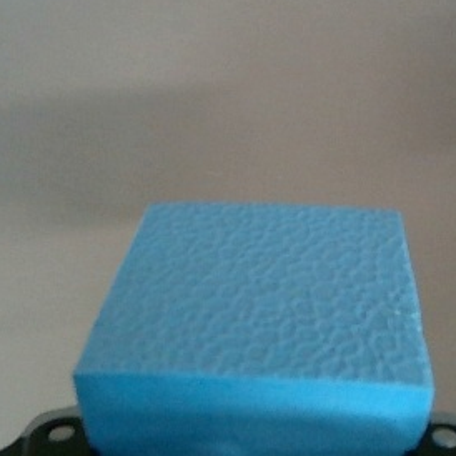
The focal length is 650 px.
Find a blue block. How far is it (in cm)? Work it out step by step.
Position in the image: (253, 376)
Opposite edges: (75, 374), (431, 378)
Apparent size = sqrt((431 - 75)**2 + (378 - 374)**2) = 356 px
Real size ~ 5.8 cm
Depth = focal length * real size / apparent size = 650 * 5.8 / 356 = 10.6 cm
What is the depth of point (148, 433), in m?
0.107
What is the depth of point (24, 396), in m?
0.380
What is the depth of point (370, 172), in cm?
30.6
